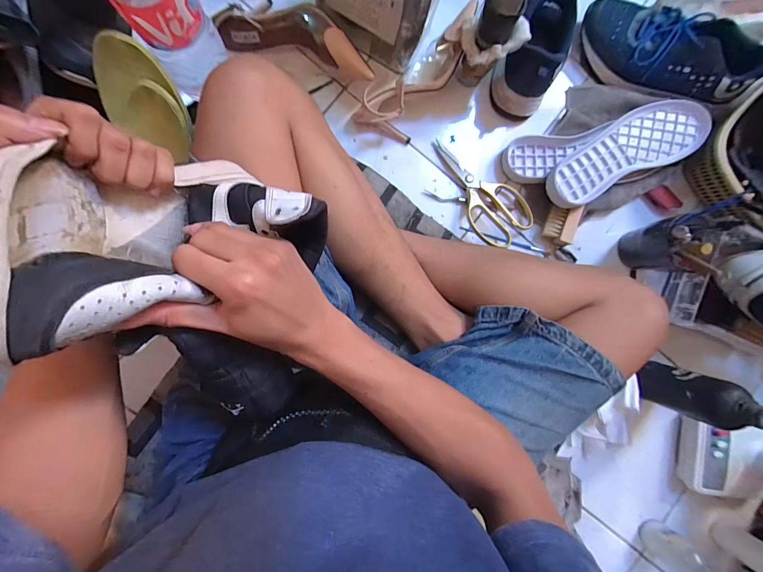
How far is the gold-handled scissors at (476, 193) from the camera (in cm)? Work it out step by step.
Opposite edges: (438, 139), (519, 231)
Physical span parallel to the image plane: about 19.8 cm
Span in pixels = sqrt((519 - 438)^2 + (231 - 139)^2) = 123 px
Focal length: about 350 px
Depth = focal length * physical span / span in pixels = 350 * 19.8 / 123 = 56.3 cm
